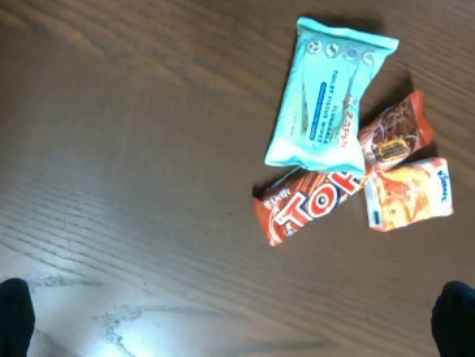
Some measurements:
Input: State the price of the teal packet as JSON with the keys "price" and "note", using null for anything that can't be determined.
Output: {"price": null, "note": "The price can't be told from the photo."}
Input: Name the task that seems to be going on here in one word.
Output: Picking
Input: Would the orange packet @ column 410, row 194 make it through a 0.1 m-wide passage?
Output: yes
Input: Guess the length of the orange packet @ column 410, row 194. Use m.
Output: about 0.076 m
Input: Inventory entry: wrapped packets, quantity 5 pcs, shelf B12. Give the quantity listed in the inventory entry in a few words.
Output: 5 pcs
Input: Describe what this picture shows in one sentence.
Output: Three small wrapped packets lie close together on a dark wood-grain surface, with dark gripper tips visible at the lower corners.
